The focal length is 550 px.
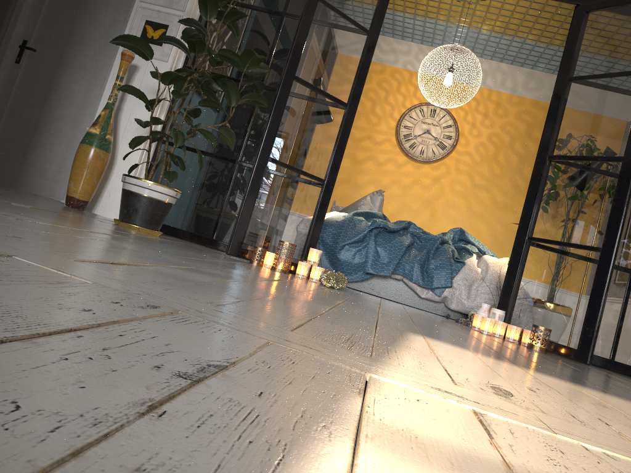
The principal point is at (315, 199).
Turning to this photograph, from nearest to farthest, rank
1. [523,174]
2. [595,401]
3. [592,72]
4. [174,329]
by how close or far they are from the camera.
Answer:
[174,329] < [595,401] < [592,72] < [523,174]

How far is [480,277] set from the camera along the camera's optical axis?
4.00m

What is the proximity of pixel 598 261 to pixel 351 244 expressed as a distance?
166 cm

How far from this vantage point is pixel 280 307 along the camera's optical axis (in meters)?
1.37

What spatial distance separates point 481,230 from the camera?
20.3ft

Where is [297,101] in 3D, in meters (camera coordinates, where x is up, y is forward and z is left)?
(0.64, 3.54, 0.11)

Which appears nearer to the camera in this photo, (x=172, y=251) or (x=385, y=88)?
(x=172, y=251)

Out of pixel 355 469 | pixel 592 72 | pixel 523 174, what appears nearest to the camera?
pixel 355 469

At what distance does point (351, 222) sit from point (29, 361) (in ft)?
12.6

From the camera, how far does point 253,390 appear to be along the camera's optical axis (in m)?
0.55

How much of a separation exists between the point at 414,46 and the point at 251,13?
309cm

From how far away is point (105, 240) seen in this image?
184cm

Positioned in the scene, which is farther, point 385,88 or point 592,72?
point 385,88

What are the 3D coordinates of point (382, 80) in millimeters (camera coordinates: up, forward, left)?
(1431, 6591, -808)

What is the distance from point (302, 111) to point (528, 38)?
3.34 meters

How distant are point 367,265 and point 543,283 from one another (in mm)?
1208

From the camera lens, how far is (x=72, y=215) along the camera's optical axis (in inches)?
109

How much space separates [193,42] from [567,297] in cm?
269

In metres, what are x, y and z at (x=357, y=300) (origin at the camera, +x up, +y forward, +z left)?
(-0.52, 2.80, -0.21)

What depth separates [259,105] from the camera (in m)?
3.74

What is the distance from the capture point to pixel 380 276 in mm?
4141

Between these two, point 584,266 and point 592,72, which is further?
point 592,72

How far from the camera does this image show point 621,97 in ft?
10.9
